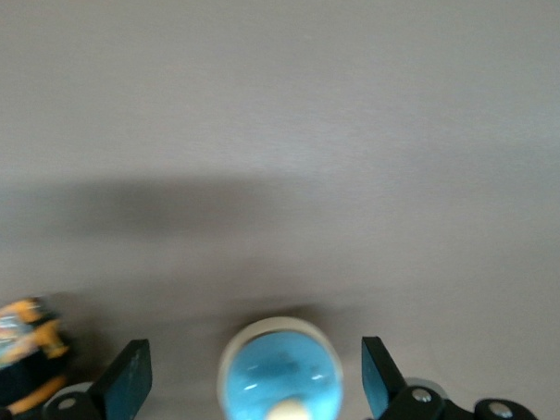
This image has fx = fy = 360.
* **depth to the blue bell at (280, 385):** 0.161 meters
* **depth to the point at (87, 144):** 0.176 meters
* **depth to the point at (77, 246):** 0.179 meters
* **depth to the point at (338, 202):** 0.192 meters
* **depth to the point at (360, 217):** 0.195 meters
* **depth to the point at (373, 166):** 0.193 meters
